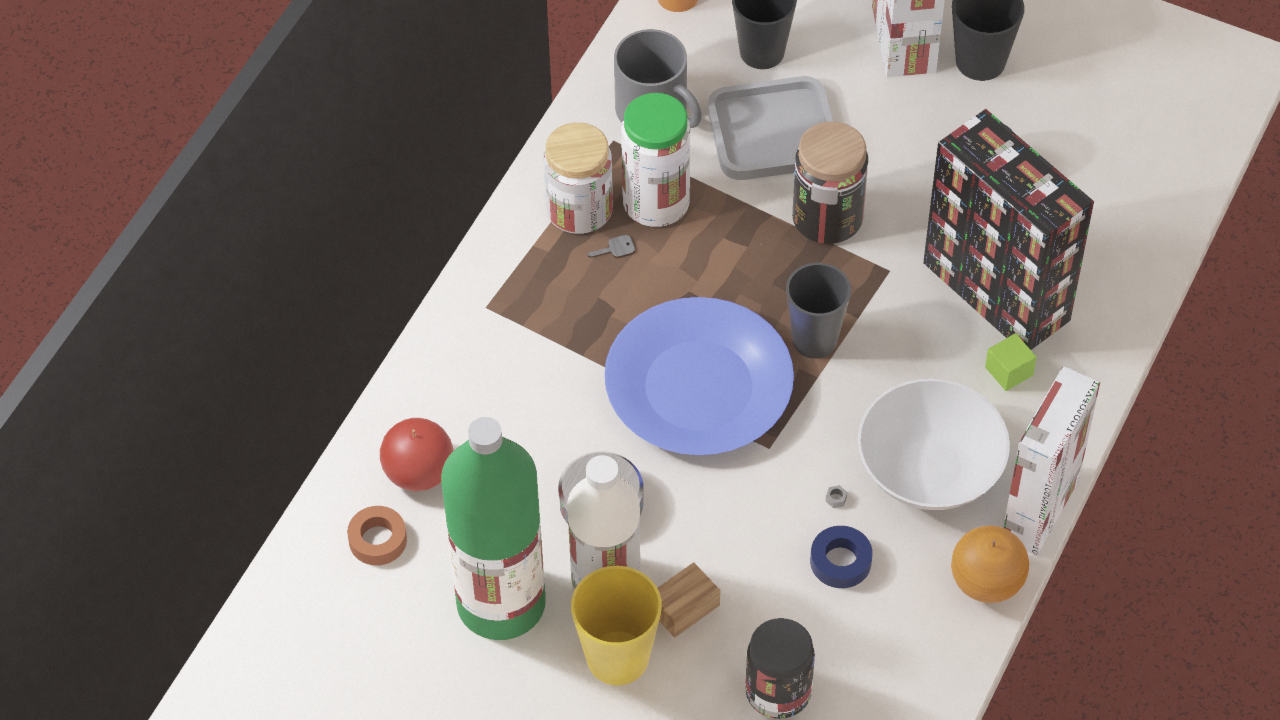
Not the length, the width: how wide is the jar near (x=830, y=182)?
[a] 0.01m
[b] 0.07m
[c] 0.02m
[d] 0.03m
b
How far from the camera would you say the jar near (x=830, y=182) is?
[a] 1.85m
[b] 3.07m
b
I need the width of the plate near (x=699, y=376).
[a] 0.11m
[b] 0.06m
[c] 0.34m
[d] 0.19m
d
